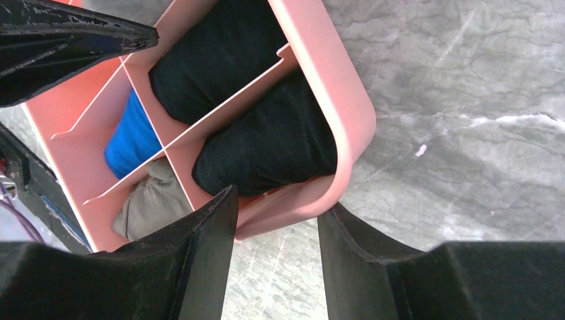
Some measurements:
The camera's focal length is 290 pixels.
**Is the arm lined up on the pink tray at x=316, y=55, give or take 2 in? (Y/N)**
N

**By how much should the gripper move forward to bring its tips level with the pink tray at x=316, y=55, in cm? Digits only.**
1.7

